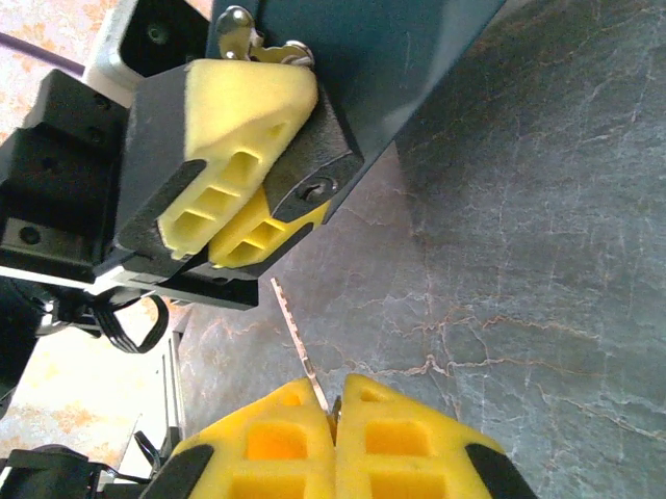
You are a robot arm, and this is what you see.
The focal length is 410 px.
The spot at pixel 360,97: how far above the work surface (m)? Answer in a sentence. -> Relative to the work surface, the height of the spot at pixel 360,97 is 0.081 meters.
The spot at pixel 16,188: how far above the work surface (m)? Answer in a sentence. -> The spot at pixel 16,188 is 0.157 meters above the work surface.
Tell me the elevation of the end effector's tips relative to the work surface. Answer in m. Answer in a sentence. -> The tool tip's height over the work surface is 0.074 meters.
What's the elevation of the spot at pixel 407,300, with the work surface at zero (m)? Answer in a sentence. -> Measured up from the work surface, the spot at pixel 407,300 is at 0.000 meters.
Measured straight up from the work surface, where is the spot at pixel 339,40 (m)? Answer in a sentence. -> The spot at pixel 339,40 is 0.091 meters above the work surface.
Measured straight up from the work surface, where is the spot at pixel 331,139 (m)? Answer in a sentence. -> Relative to the work surface, the height of the spot at pixel 331,139 is 0.087 meters.
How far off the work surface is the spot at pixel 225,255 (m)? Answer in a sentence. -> Relative to the work surface, the height of the spot at pixel 225,255 is 0.094 meters.
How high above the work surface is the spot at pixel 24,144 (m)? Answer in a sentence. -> The spot at pixel 24,144 is 0.160 meters above the work surface.
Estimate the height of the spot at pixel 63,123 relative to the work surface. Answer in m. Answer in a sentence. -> Relative to the work surface, the height of the spot at pixel 63,123 is 0.153 meters.
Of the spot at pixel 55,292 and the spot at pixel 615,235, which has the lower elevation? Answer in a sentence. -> Of the spot at pixel 55,292 and the spot at pixel 615,235, the spot at pixel 615,235 is lower.
